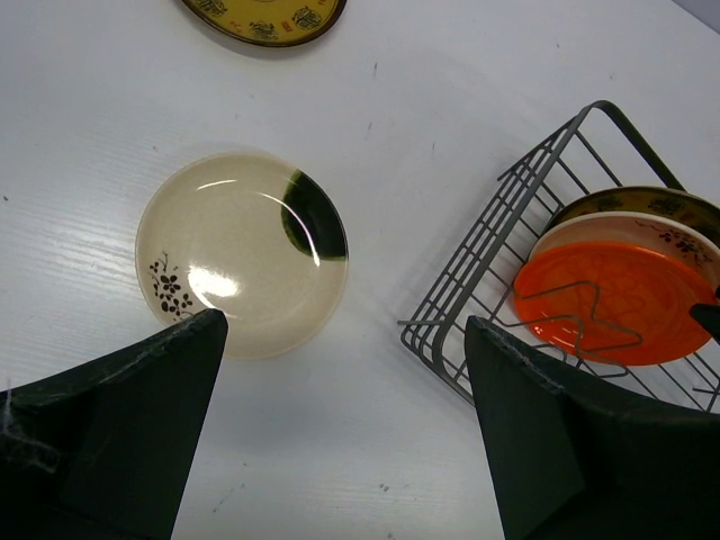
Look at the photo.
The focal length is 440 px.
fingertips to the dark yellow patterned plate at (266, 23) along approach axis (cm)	29.1
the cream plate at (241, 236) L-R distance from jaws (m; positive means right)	-0.084
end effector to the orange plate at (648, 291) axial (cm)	12.1
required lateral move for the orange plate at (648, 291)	right
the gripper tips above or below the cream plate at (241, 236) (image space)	below
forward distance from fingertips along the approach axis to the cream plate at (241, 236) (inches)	5.8
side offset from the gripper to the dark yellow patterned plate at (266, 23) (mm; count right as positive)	-71
